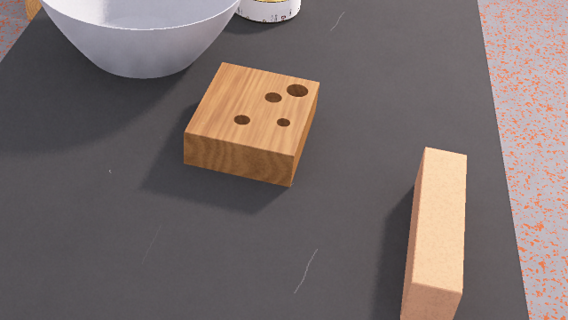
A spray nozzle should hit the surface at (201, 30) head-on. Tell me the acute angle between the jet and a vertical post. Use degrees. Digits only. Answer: 71
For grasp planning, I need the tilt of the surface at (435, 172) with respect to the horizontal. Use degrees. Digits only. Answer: 0
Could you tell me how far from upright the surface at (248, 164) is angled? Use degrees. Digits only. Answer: 0
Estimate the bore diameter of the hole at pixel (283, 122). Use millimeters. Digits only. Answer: 12
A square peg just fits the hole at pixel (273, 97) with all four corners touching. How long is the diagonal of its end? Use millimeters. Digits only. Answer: 16
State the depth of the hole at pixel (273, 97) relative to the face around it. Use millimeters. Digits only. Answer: 6
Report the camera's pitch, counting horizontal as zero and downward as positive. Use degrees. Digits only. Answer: 40
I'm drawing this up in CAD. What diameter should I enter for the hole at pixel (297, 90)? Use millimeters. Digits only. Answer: 21
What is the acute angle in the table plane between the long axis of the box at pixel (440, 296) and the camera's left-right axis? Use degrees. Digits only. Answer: 78
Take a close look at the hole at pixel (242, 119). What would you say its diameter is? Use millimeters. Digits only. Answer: 15
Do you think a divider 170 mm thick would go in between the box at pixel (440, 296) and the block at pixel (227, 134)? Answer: No.
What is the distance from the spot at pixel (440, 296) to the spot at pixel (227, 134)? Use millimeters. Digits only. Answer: 231
